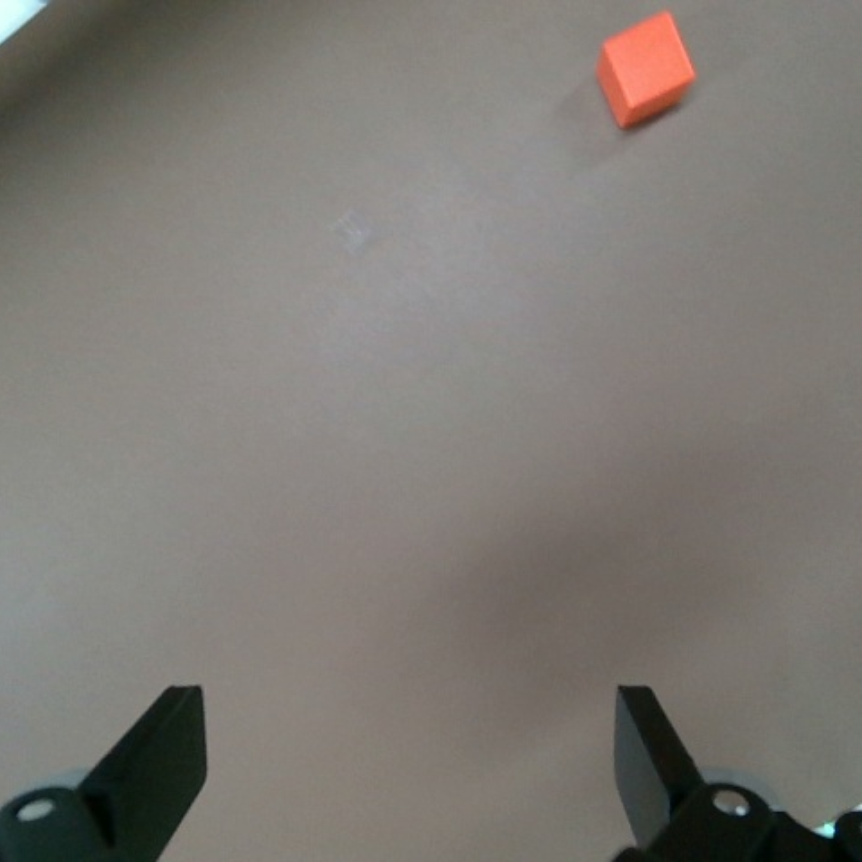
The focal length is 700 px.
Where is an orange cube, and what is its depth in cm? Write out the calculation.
Location: (643, 63)
Opposite edges: (602, 89), (685, 51)
Size in pixels = sqrt((685 - 602)**2 + (89 - 51)**2) = 91 px
Real size ~ 6.1 cm
Distance = focal length * real size / size in pixels = 700 * 6.1 / 91 = 46.9 cm
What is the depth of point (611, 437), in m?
0.561
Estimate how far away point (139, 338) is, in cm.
57.4
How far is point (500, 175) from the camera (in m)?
0.536
